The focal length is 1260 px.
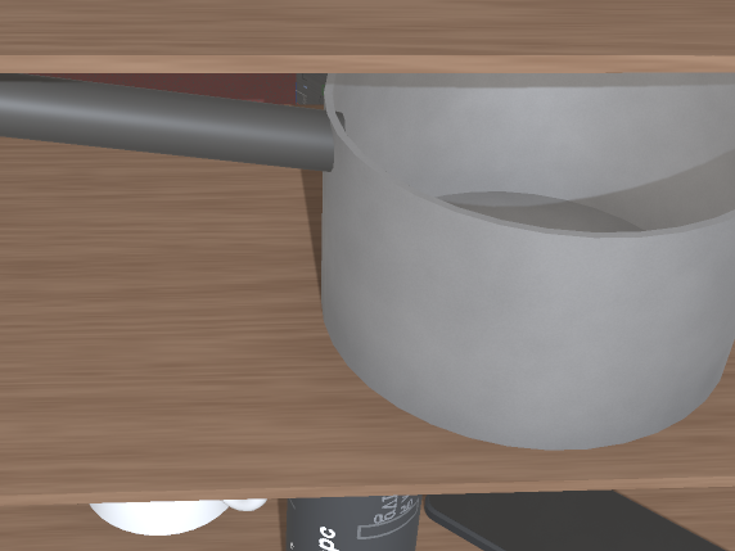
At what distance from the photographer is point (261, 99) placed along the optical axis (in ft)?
3.231

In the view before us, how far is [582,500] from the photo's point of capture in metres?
0.648

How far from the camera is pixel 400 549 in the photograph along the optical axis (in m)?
0.554

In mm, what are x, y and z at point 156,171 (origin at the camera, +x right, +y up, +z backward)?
(-98, 48, -584)

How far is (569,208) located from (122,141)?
0.747 feet

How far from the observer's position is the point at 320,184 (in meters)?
0.584

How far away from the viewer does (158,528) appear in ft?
2.029

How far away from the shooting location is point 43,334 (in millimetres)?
487

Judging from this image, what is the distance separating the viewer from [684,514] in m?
0.656

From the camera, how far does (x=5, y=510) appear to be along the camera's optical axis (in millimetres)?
628

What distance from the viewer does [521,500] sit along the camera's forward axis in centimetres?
64.5

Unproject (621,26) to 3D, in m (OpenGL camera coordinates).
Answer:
(0.071, 0.070, -0.357)

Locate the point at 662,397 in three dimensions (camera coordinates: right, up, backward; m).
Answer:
(0.104, -0.043, -0.452)
